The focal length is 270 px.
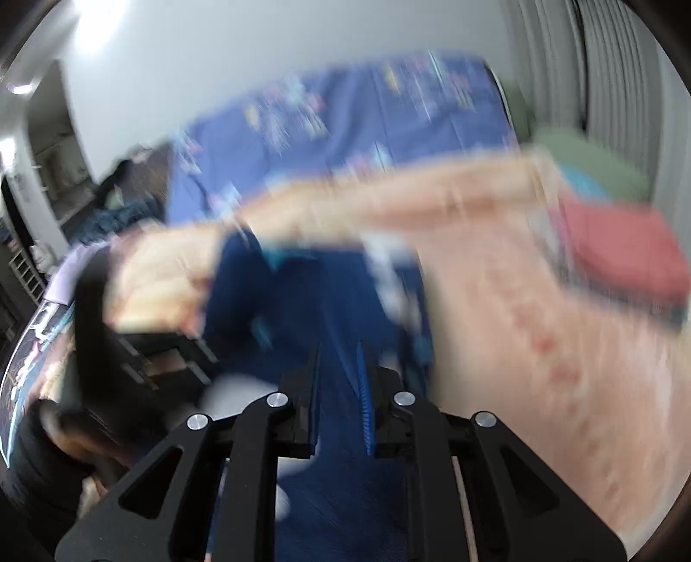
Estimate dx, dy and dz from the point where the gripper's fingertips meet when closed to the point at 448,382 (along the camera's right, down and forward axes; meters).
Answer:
(0.081, 0.041, 0.056)

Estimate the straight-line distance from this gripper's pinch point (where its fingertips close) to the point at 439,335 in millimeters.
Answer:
125

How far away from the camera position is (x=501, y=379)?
0.558 ft

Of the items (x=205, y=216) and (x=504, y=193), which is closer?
(x=504, y=193)

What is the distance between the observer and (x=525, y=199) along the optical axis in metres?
0.448

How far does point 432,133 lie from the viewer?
82.4cm

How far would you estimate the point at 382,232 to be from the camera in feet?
1.428

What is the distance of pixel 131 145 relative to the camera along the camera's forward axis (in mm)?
1049

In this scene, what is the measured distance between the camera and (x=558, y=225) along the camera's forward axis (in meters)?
0.288

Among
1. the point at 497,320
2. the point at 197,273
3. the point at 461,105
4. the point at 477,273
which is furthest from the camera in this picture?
the point at 461,105

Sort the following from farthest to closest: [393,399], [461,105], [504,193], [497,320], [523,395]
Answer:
[461,105]
[504,193]
[497,320]
[523,395]
[393,399]

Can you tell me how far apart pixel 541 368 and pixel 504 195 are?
423 millimetres

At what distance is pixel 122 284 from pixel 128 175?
3.102 ft

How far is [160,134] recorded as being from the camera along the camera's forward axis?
1029mm

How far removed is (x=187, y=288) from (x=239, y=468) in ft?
1.279

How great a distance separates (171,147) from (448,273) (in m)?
1.327

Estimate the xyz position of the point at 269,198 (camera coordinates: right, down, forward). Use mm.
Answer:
(-191, -220, 661)

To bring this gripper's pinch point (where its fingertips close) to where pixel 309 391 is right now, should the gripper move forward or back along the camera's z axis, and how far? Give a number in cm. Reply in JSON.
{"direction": "back", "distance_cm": 5.2}

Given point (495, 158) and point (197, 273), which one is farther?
point (495, 158)

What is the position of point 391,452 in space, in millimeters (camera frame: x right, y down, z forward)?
(13, 47, 62)

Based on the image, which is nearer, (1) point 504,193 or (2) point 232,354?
(2) point 232,354

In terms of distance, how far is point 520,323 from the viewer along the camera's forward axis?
201mm

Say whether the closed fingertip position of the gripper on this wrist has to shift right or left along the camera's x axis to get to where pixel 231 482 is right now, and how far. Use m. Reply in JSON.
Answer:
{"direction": "left", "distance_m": 0.025}

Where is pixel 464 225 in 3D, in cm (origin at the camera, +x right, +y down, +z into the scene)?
(22.1, -10.4, 44.5)

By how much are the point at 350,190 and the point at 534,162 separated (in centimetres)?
45.0

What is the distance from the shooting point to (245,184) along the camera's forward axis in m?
0.963

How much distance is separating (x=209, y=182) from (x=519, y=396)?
1196 mm
